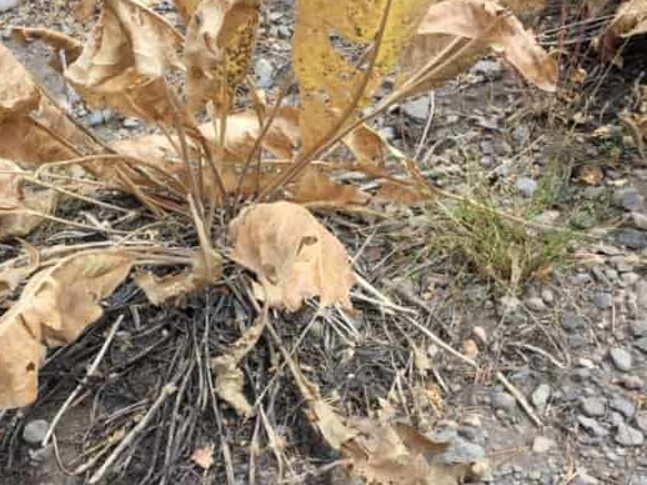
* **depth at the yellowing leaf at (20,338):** 99.1 cm.
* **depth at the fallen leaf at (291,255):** 100.7 cm.
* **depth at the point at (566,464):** 118.0 cm.
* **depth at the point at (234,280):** 123.1 cm.
